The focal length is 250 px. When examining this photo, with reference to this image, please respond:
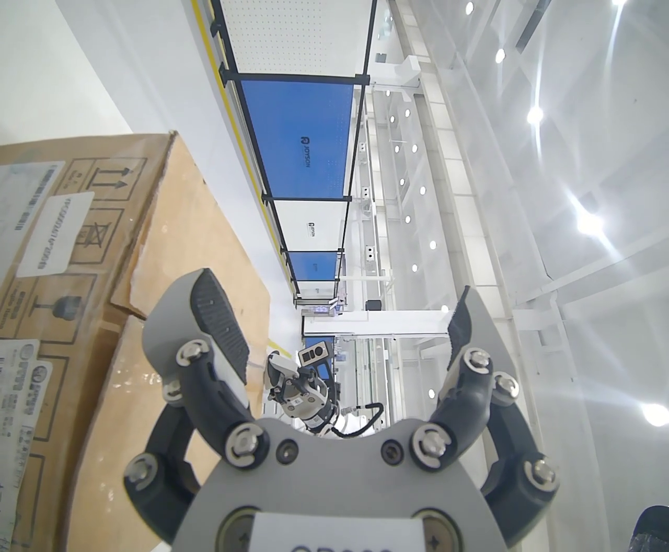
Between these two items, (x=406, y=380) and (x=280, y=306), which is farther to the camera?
(x=406, y=380)

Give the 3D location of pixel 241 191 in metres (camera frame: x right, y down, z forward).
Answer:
(-1.012, -0.868, 2.505)

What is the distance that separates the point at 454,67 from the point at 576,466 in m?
9.186

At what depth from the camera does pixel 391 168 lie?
25.965 feet

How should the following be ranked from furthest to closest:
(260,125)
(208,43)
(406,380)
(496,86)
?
1. (406,380)
2. (496,86)
3. (260,125)
4. (208,43)

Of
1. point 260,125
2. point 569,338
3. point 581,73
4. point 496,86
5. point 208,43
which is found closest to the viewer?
point 208,43

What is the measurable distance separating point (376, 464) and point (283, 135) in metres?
2.834

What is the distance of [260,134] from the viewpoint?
241.1 centimetres

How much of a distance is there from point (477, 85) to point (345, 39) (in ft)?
19.027

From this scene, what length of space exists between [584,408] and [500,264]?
3225 mm

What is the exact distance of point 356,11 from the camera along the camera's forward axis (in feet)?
5.044

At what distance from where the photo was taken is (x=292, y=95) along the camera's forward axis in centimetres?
207.0

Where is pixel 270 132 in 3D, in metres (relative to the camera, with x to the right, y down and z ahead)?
(-0.691, -1.409, 2.400)

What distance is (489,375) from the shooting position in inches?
2.80

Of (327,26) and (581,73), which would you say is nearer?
(327,26)

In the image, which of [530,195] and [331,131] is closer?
[331,131]

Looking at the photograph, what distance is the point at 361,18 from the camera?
5.174ft

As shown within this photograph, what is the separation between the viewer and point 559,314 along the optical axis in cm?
439.2

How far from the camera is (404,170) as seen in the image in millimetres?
7844

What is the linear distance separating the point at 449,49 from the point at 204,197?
8933mm

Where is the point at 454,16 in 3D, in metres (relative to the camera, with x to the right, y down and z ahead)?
(2.850, -6.565, 5.775)

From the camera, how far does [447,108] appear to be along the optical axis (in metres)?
6.585

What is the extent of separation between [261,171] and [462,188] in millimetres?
5356
